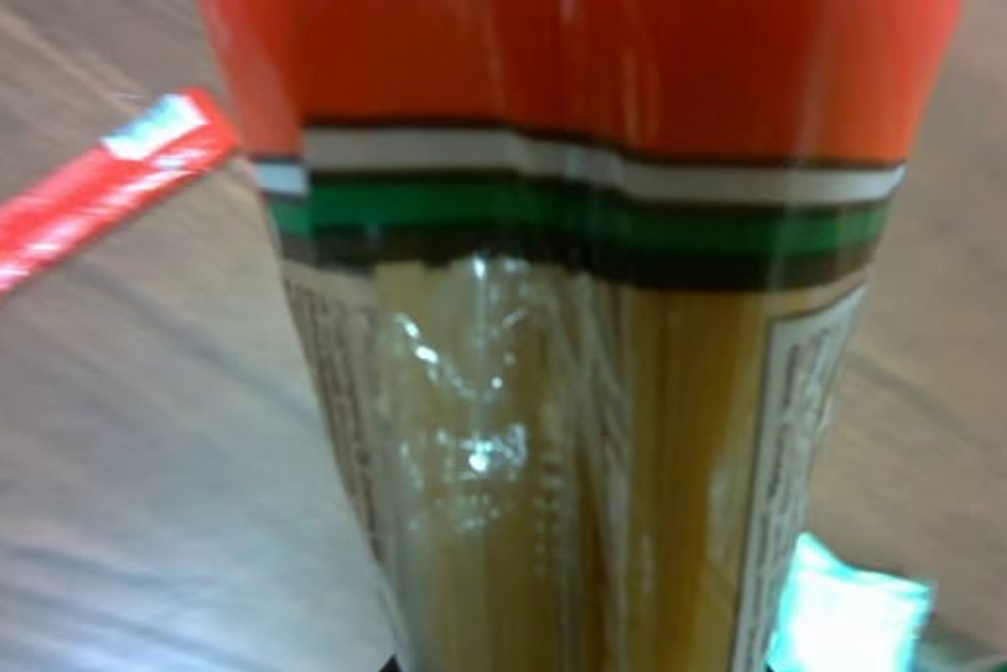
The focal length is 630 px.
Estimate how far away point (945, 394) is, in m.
0.360
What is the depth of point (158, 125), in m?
0.265
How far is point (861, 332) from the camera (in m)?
0.349
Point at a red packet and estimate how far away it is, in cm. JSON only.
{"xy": [174, 143], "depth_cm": 26.5}
